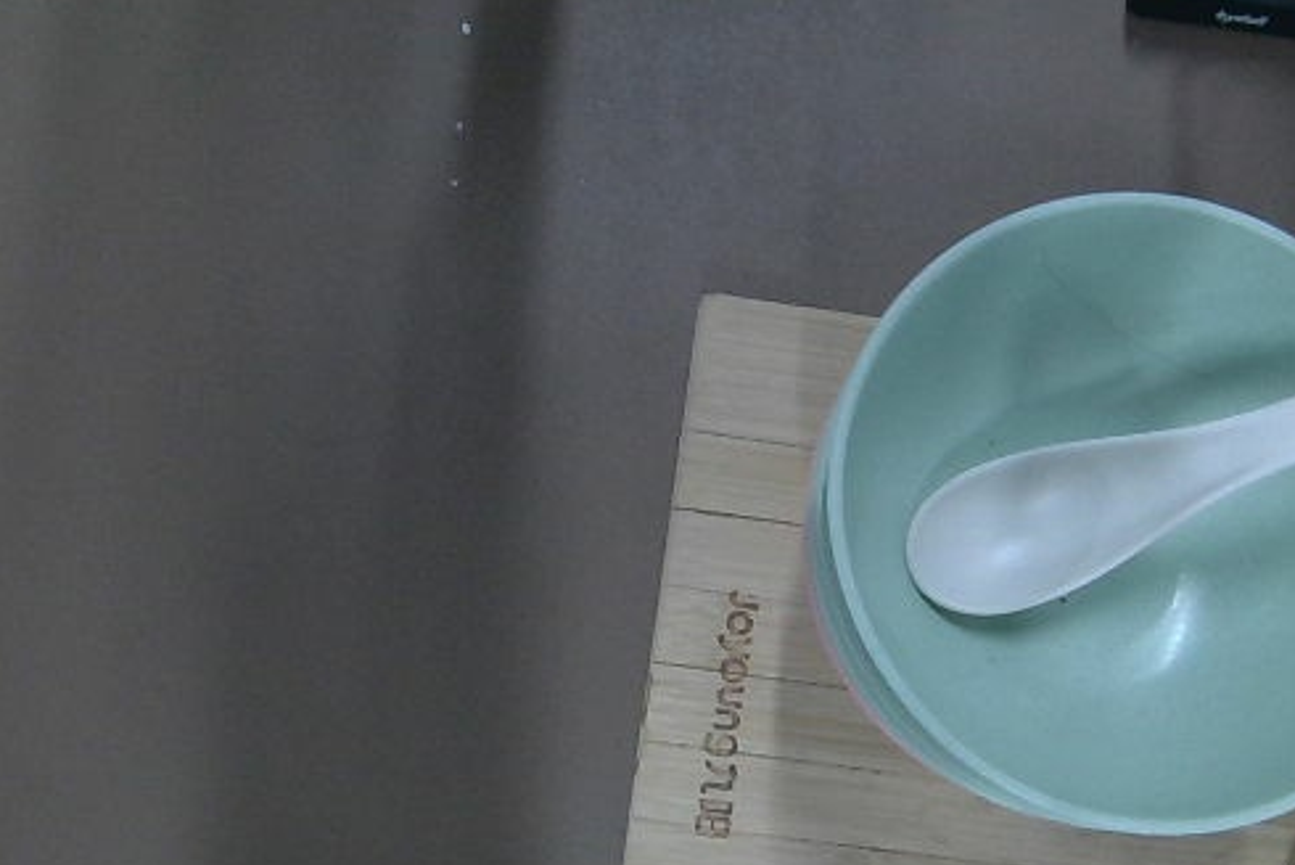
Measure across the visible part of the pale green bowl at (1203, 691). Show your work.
True span ~ 13.4 cm
Edges: (1133, 829), (1154, 197)
Span in pixels = sqrt((1154 - 1133)**2 + (829 - 197)**2) = 632 px
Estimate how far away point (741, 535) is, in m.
0.357
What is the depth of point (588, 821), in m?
0.357
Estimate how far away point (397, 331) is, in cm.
36.0
